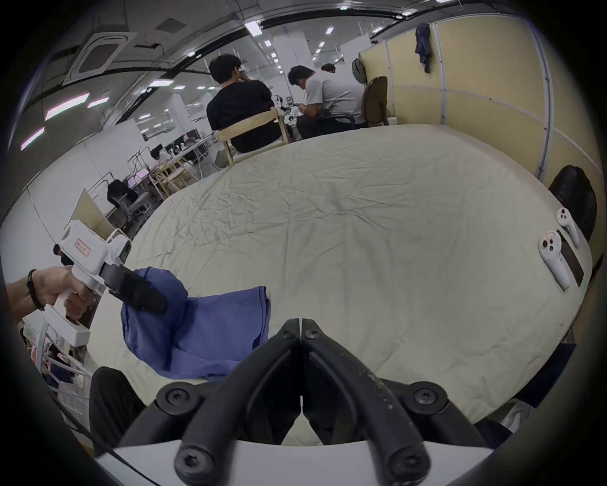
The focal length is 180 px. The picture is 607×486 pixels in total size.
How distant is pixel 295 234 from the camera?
1.209 ft

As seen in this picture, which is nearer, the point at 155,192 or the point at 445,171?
the point at 445,171

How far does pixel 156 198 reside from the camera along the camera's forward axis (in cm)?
319.5

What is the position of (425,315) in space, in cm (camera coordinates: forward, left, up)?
(19.0, -16.1, -9.5)

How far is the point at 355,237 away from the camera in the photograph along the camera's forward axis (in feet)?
1.038

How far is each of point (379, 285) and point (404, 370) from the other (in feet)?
0.409

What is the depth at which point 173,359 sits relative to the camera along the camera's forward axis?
21.4cm

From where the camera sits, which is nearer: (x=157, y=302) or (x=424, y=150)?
(x=157, y=302)

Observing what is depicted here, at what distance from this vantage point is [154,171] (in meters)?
2.531

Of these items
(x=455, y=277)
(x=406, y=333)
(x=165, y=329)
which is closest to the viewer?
(x=406, y=333)

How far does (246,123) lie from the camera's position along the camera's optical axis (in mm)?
1027

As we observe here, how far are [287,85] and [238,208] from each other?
21.629 ft

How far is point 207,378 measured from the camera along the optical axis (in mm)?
193

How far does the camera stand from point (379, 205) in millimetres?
357

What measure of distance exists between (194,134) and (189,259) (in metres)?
7.287

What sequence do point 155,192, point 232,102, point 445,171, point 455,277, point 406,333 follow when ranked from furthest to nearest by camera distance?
point 155,192
point 232,102
point 445,171
point 455,277
point 406,333

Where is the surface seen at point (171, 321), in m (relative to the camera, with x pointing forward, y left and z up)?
(0.244, 0.237, -0.139)

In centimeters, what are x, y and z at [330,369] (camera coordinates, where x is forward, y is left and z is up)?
(6.2, -1.1, -5.2)

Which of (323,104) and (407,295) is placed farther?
(323,104)

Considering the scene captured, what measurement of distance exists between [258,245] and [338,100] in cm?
126.0

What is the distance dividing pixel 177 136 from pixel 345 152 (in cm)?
836.0

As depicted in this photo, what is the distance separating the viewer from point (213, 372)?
0.643 feet

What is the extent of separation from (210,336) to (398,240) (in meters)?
0.359
